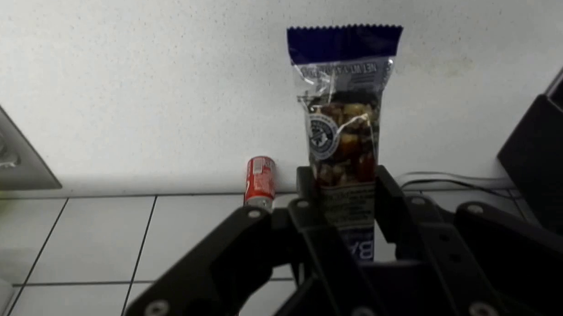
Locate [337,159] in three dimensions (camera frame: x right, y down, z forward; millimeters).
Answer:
(24, 1, 144)

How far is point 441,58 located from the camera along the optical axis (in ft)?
1.703

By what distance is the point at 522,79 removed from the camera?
55.2cm

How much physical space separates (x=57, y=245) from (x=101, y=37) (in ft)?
1.496

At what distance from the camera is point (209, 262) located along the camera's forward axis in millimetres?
95

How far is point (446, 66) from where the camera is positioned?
52.9 centimetres

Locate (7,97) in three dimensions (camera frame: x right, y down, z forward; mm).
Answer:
(-460, -102, 558)

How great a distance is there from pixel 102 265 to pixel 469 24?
76.1 cm

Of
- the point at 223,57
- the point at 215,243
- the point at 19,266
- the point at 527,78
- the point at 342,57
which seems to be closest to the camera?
the point at 215,243

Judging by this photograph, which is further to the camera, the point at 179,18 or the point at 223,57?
the point at 223,57

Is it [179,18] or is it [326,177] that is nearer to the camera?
[326,177]

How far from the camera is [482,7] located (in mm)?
461

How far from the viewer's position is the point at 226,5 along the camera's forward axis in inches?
17.78

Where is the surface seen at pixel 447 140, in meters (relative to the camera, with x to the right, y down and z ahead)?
(0.326, -0.035, 0.656)

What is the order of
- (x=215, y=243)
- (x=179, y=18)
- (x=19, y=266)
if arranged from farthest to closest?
1. (x=19, y=266)
2. (x=179, y=18)
3. (x=215, y=243)

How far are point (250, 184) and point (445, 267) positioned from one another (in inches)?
22.55

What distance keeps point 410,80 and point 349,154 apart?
0.463 meters

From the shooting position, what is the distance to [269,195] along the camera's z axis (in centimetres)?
63.0

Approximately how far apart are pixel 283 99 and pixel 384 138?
219mm

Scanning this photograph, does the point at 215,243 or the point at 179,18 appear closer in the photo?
the point at 215,243

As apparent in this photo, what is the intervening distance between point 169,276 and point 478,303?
0.074 m

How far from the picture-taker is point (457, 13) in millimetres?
466

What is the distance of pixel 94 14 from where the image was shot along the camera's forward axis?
18.02 inches
